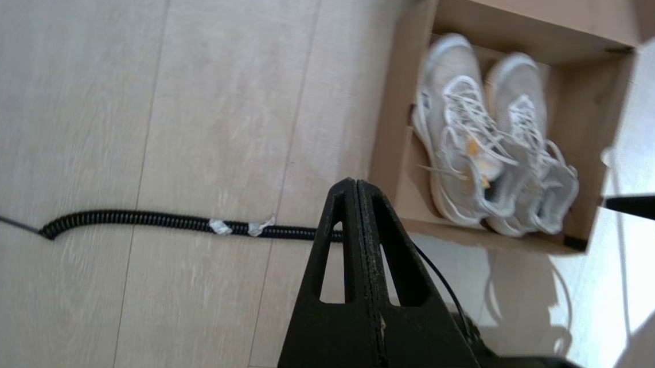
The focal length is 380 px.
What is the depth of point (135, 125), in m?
0.55
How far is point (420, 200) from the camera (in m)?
0.63
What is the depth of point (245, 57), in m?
0.56
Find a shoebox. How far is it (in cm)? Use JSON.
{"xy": [581, 33], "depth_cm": 52.5}
